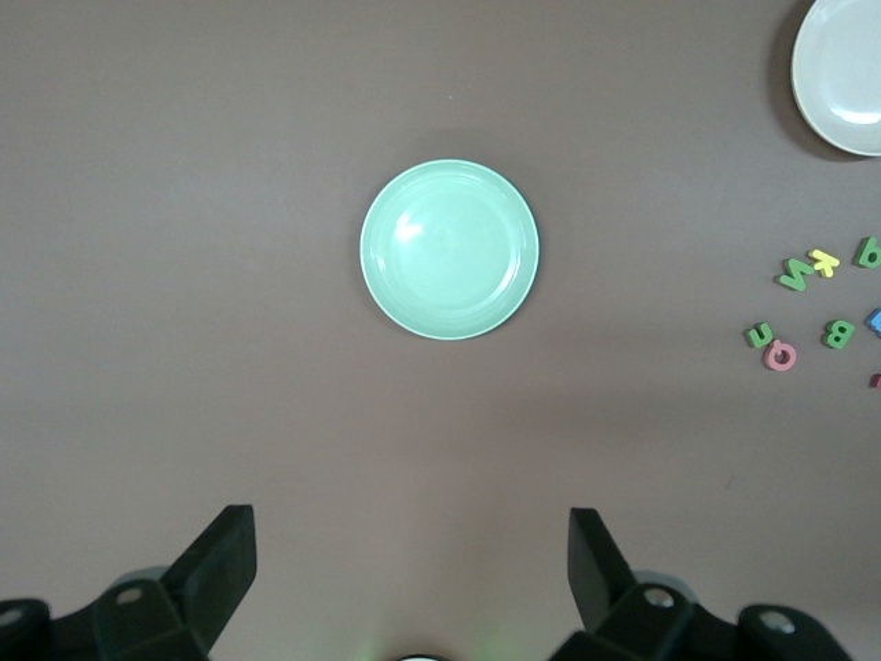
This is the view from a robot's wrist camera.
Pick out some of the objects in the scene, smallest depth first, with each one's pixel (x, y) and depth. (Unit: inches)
- white plate: [836, 69], 22.7 in
- green letter: [796, 270], 24.1 in
- mint green plate: [450, 249], 24.4 in
- green letter: [839, 333], 24.4 in
- green letter: [759, 336], 24.6 in
- pink letter: [781, 357], 24.8 in

